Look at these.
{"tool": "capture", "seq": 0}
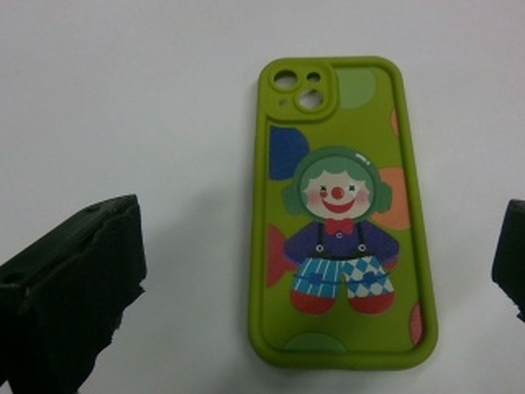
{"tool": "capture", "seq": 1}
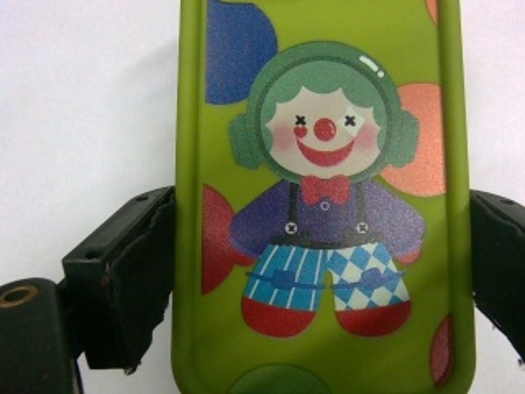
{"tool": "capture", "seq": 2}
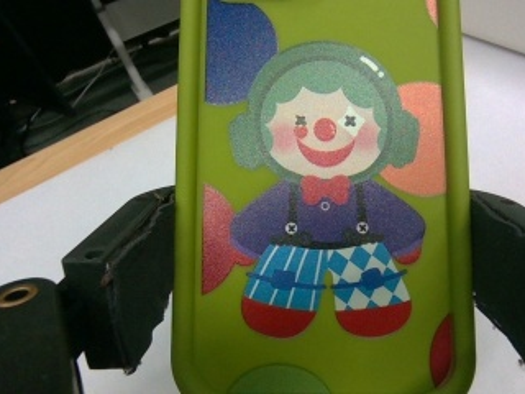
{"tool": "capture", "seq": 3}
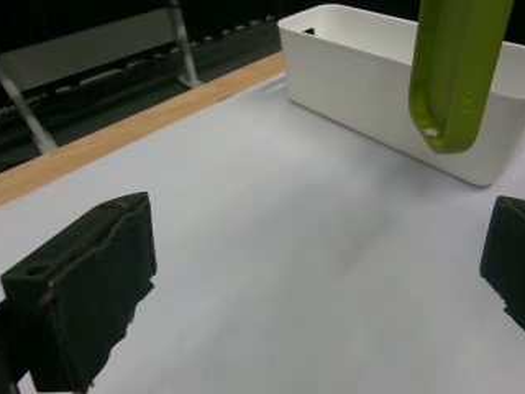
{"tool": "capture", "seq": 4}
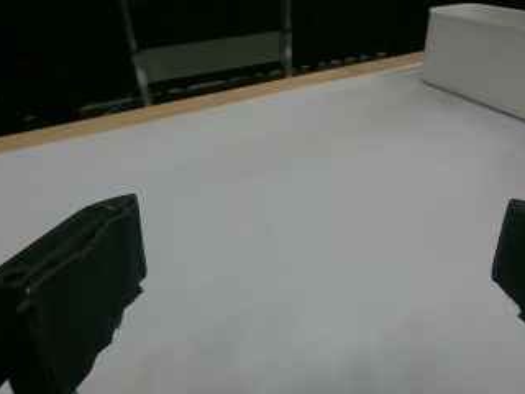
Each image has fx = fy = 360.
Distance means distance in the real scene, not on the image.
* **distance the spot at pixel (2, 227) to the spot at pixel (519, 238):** 32.9 centimetres
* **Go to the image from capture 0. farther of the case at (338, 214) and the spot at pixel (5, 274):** the case at (338, 214)
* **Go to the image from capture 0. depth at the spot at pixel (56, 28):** 23.2 centimetres
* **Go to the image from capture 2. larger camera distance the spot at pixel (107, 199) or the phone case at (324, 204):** the spot at pixel (107, 199)
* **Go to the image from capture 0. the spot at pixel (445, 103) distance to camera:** 18.5 centimetres
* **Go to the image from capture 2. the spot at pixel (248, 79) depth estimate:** 8.5 centimetres
